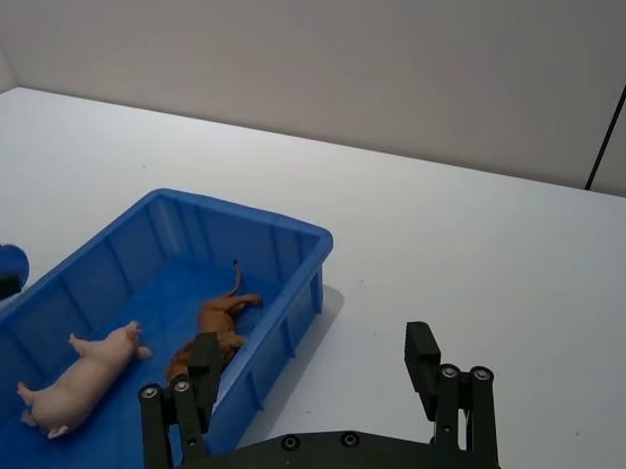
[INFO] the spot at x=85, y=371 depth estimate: 30.1 cm
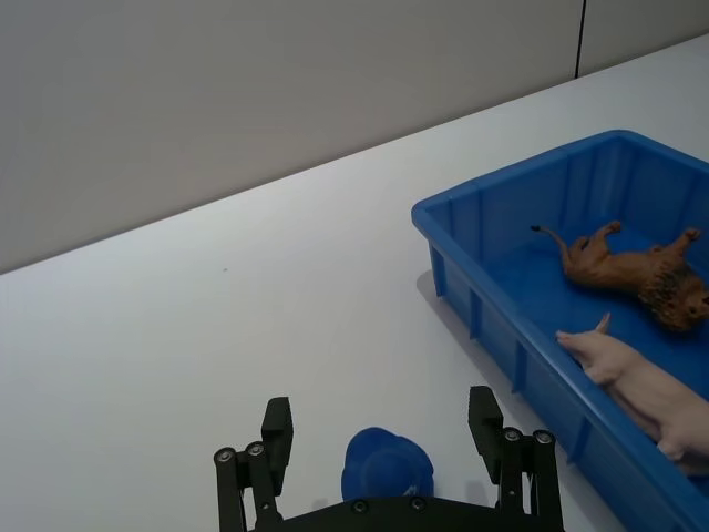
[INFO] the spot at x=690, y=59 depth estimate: 55.1 cm
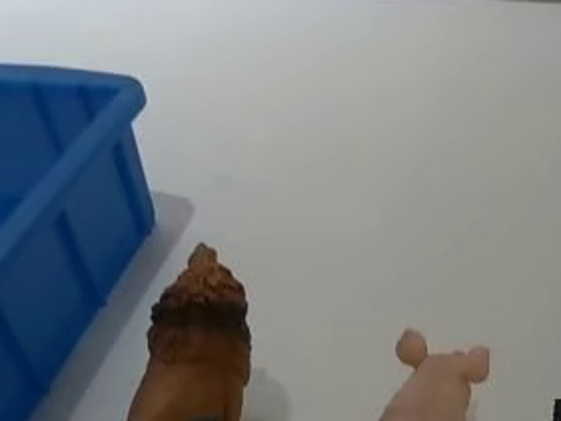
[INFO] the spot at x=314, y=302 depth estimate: 33.2 cm
